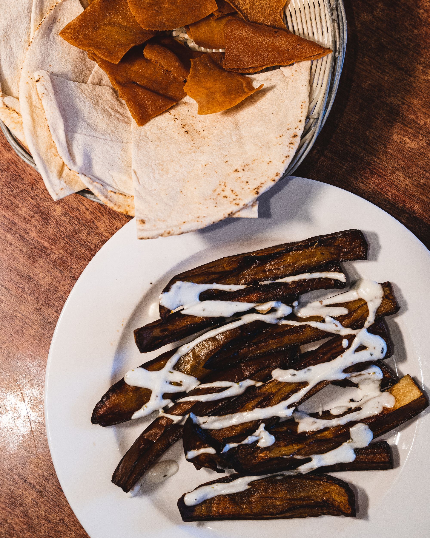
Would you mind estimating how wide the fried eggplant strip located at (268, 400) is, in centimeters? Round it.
3 cm
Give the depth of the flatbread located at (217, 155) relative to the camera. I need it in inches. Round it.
13 in
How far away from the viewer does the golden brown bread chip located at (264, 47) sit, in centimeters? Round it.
32 cm
